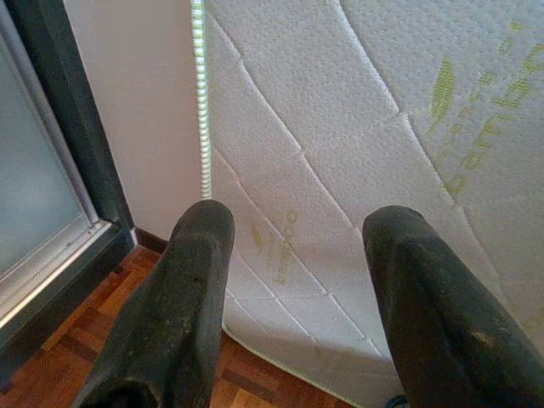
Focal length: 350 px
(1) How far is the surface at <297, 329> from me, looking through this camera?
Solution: The depth of the surface at <297, 329> is 59.3 centimeters.
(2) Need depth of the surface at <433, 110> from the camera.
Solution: Looking through the camera, the surface at <433, 110> is about 26.3 centimeters away.
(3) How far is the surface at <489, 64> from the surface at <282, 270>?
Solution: Measured point to point, the surface at <489, 64> and the surface at <282, 270> are 35.1 centimeters apart.
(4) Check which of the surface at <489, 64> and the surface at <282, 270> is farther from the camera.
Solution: Seen from the camera, of the surface at <489, 64> and the surface at <282, 270> the further one is the surface at <282, 270>.
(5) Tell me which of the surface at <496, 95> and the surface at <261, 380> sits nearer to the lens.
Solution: Out of the surface at <496, 95> and the surface at <261, 380>, closest to the camera is the surface at <496, 95>.
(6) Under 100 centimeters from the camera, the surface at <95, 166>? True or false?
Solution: true
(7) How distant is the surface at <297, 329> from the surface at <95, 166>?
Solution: The actual distance between the surface at <95, 166> and the surface at <297, 329> is close to 51.2 centimeters.
